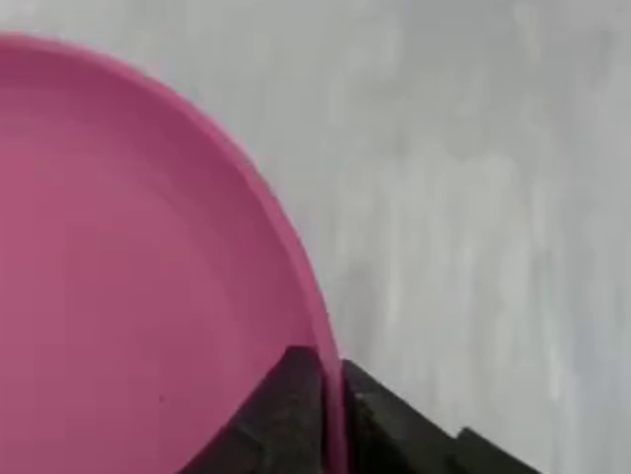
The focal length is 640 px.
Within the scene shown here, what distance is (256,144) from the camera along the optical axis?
0.511ft

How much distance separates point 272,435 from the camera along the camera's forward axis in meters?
0.071

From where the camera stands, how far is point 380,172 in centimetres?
14.8

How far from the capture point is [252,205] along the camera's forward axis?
12.7 cm

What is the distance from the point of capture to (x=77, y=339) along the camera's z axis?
135 mm

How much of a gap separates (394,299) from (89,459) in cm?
7.1

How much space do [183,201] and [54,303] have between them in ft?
0.124

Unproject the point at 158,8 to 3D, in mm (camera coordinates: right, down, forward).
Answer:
(-45, -65, 180)

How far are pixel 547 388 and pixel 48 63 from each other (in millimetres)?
132

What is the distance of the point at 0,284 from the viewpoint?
14.2 cm

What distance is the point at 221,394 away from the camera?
0.124m

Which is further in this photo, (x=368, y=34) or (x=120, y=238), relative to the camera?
(x=368, y=34)

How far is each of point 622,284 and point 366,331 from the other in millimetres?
51

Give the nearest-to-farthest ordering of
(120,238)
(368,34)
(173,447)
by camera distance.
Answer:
1. (173,447)
2. (120,238)
3. (368,34)

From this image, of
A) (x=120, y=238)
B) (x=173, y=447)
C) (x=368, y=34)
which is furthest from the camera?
(x=368, y=34)

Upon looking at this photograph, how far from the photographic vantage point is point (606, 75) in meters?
0.152

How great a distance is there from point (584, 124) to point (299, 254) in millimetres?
74

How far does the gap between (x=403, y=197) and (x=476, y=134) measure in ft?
0.074

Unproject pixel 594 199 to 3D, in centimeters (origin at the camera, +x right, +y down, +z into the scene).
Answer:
(5.8, -0.8, 13.9)

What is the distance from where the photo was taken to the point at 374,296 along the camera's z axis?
0.444ft

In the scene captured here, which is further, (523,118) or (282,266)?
(523,118)

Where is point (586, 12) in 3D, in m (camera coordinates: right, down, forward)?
(0.064, -0.054, 0.160)

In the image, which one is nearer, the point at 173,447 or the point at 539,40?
the point at 173,447
